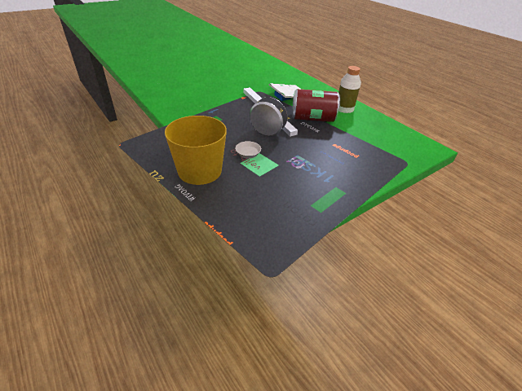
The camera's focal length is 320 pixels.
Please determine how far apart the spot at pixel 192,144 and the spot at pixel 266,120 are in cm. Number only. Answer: 18.2
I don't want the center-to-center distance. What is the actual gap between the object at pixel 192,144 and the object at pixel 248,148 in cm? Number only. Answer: 4.6
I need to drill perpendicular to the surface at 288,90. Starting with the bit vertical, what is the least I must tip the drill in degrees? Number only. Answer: 13
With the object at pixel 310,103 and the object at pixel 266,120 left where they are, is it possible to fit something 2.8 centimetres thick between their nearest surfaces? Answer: Yes.
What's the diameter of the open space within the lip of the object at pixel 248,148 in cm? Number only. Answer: 5.4
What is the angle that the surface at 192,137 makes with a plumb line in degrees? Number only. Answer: 7
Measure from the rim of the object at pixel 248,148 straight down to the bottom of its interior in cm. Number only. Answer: 0.9
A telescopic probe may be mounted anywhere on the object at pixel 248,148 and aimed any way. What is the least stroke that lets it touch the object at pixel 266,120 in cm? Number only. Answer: 5.2
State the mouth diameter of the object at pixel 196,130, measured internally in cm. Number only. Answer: 10.8
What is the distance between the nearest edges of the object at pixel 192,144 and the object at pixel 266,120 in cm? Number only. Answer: 13.6
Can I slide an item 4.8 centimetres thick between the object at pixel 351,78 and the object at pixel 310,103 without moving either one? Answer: No.
